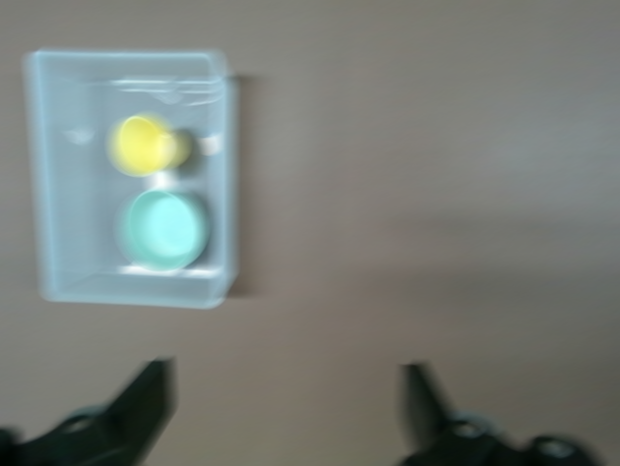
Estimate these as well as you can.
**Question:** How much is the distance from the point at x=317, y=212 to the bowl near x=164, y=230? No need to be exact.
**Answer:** 24 cm.

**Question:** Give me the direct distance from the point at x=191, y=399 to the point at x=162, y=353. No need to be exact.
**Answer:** 9 cm.

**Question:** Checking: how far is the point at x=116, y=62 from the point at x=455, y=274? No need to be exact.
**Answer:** 55 cm.

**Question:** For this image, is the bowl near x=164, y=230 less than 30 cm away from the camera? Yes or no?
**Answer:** No.

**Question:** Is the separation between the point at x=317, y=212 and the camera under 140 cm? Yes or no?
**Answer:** Yes.

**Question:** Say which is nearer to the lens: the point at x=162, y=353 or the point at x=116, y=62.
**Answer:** The point at x=116, y=62.

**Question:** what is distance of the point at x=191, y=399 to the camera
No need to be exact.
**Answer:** 65 cm.

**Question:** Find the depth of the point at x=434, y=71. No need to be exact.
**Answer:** 55 cm.

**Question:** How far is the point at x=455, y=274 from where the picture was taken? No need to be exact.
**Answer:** 59 cm.

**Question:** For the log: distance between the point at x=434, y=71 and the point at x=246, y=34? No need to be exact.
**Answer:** 27 cm.

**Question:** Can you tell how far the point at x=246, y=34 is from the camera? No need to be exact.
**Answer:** 56 cm.

